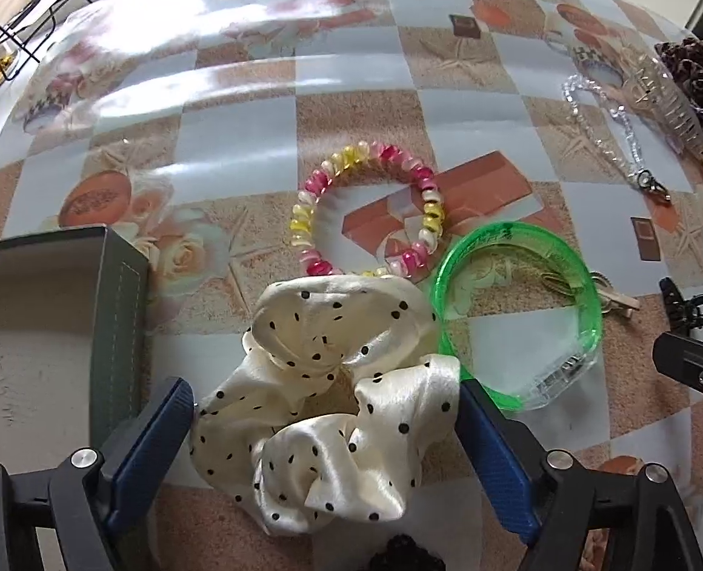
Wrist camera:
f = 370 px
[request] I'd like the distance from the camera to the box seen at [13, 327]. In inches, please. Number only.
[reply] 5
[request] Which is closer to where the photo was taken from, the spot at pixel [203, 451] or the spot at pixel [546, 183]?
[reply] spot at pixel [203, 451]
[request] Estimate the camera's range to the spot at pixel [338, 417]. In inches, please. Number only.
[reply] 4
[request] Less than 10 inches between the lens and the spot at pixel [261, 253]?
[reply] yes
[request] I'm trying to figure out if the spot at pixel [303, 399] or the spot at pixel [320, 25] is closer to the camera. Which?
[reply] spot at pixel [303, 399]
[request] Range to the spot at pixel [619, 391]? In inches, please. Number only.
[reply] 5
